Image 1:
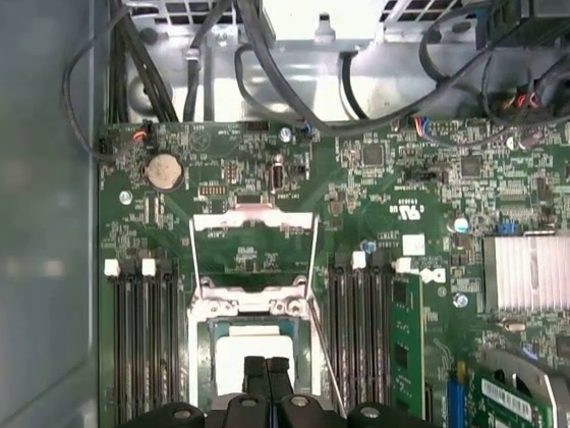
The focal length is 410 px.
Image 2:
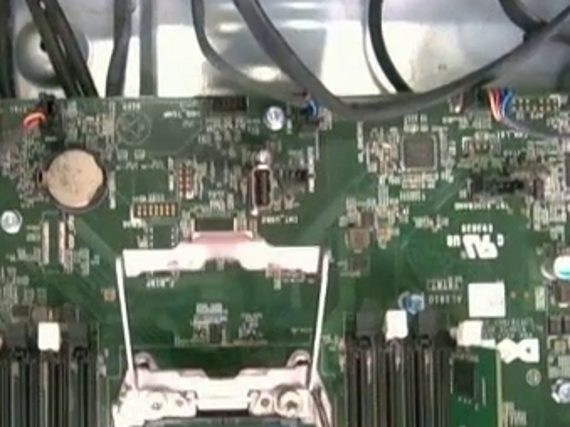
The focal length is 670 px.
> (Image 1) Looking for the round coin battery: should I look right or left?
Left
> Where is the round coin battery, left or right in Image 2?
Left
